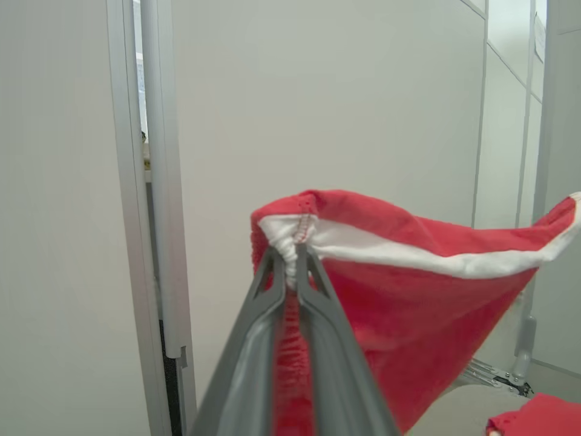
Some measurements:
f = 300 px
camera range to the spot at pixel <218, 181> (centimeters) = 39.4
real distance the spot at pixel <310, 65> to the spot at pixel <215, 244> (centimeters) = 29.6
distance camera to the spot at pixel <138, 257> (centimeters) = 38.1
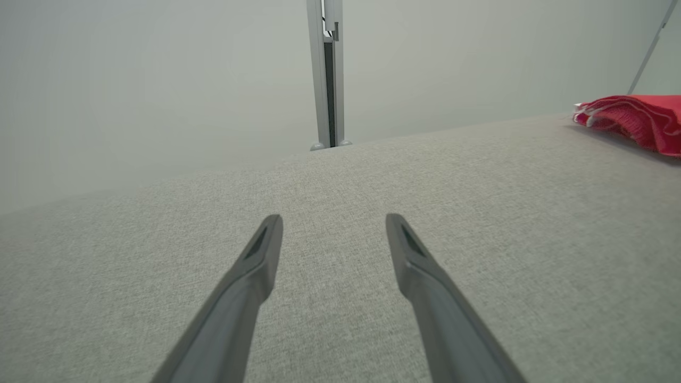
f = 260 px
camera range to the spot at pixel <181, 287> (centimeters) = 16.8
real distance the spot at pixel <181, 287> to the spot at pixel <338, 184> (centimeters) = 15.8
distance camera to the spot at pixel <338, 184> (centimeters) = 26.3
